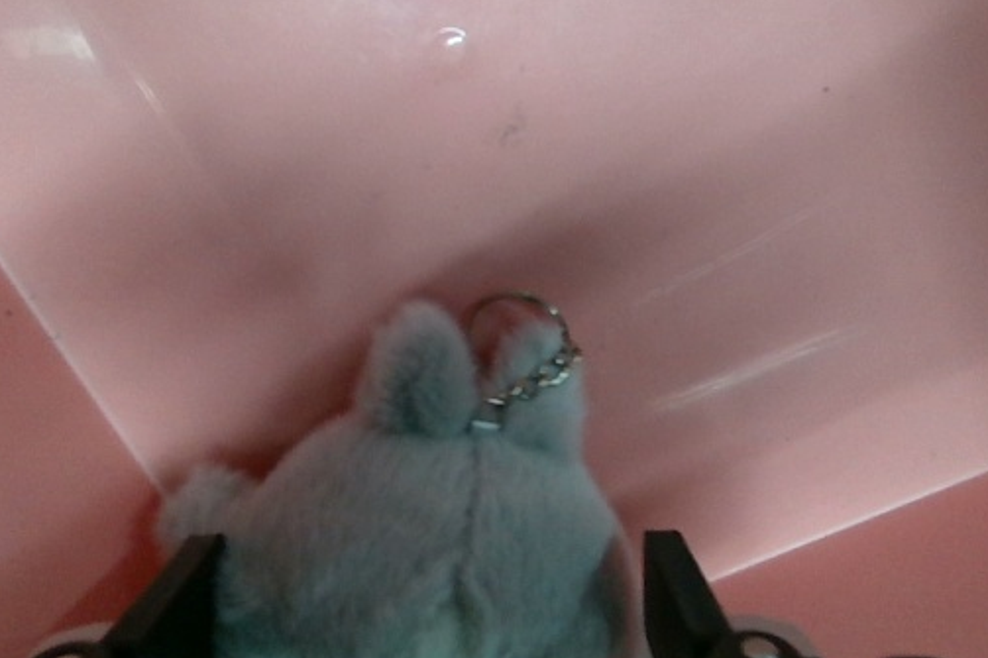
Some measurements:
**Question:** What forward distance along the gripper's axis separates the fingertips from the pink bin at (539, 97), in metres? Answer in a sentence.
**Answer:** The along-axis distance from the fingertips to the pink bin at (539, 97) works out to 0.006m.

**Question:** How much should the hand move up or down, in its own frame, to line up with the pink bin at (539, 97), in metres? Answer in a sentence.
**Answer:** The TCP, moving up or down in the gripper's frame to center on the pink bin at (539, 97), needs to go 0.097m up.

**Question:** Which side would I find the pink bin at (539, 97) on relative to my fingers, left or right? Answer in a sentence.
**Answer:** Measured against the claw, the pink bin at (539, 97) lies right.

